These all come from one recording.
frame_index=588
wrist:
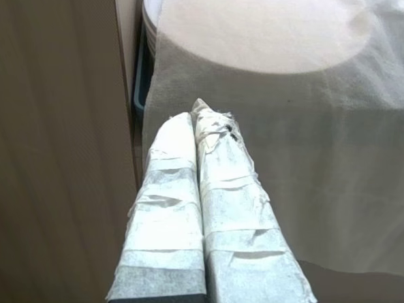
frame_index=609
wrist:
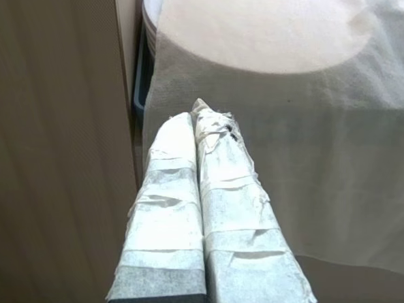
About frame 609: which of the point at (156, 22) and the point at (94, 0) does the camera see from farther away point at (156, 22)
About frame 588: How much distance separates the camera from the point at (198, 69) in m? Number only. 0.389
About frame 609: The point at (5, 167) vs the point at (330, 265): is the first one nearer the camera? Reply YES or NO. YES
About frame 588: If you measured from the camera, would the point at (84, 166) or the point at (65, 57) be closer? point at (65, 57)
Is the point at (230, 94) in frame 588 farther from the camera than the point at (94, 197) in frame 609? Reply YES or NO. NO
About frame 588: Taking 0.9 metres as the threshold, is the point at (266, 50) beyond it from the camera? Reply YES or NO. NO
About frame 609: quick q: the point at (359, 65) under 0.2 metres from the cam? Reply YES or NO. NO
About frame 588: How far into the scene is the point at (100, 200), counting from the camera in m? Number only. 0.463
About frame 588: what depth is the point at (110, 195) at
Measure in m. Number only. 0.456
